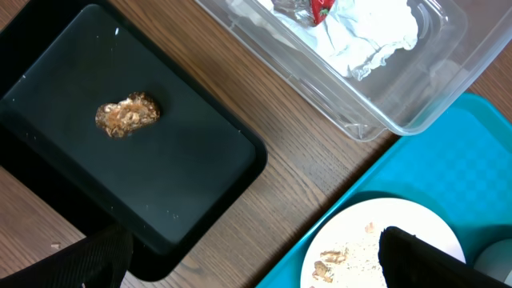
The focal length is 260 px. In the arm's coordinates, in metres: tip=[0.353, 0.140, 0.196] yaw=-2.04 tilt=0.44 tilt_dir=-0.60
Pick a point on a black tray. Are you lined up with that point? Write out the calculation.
Black tray: pixel (157, 181)
Where the gripper would land: (244, 171)
Gap right in the image ≈ -0.099 m
Gap up in the image ≈ -0.012 m
Image right, in the arm's axes = (cos(yaw), sin(yaw)) = (cos(-2.04), sin(-2.04)) = (-0.452, -0.892)
Image up, in the arm's axes = (-sin(yaw), cos(yaw)) = (0.892, -0.452)
Move = gap right × image right + gap up × image up = -0.099 × (-0.452, -0.892) + (-0.012) × (0.892, -0.452) = (0.034, 0.094) m
Goal = tip + move = (0.353, 0.140) + (0.034, 0.094) = (0.387, 0.234) m
Distance to move = √(0.034² + 0.094²) = 0.100 m
Lined up (within 0.02 m)? 0.100 ≥ 0.02, so no
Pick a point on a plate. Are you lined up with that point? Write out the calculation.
Plate: pixel (386, 212)
Where the gripper would land: (244, 171)
Gap right in the image ≈ 0.162 m
Gap up in the image ≈ -0.046 m
Image right, in the arm's axes = (cos(yaw), sin(yaw)) = (cos(-2.04), sin(-2.04)) = (-0.452, -0.892)
Image up, in the arm's axes = (-sin(yaw), cos(yaw)) = (0.892, -0.452)
Move = gap right × image right + gap up × image up = 0.162 × (-0.452, -0.892) + (-0.046) × (0.892, -0.452) = (-0.114, -0.124) m
Goal = tip + move = (0.353, 0.140) + (-0.114, -0.124) = (0.239, 0.016) m
Distance to move = √((-0.114)² + (-0.124)²) = 0.168 m
Lined up (within 0.02 m)? 0.168 ≥ 0.02, so no
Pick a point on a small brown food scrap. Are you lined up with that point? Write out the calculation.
Small brown food scrap: pixel (123, 117)
Where the gripper would land: (244, 171)
Gap right in the image ≈ -0.126 m
Gap up in the image ≈ 0.057 m
Image right, in the arm's axes = (cos(yaw), sin(yaw)) = (cos(-2.04), sin(-2.04)) = (-0.452, -0.892)
Image up, in the arm's axes = (-sin(yaw), cos(yaw)) = (0.892, -0.452)
Move = gap right × image right + gap up × image up = -0.126 × (-0.452, -0.892) + 0.057 × (0.892, -0.452) = (0.108, 0.087) m
Goal = tip + move = (0.353, 0.140) + (0.108, 0.087) = (0.461, 0.227) m
Distance to move = √(0.108² + 0.087²) = 0.139 m
Lined up (within 0.02 m)? 0.139 ≥ 0.02, so no
